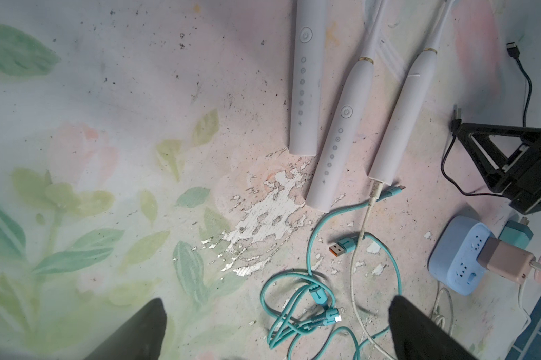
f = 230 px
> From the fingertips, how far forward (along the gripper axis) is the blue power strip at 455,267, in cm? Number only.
16.0
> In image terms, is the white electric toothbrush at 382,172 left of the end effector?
no
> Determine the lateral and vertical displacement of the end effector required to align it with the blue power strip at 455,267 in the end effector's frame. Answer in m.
right 0.245, down 0.163
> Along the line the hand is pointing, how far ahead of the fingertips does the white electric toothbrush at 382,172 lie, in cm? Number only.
15.0
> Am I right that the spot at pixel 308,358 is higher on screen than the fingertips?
no
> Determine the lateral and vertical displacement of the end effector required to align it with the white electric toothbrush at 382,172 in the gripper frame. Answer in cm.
right 11.1, down 2.1
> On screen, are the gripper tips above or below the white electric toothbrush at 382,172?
below
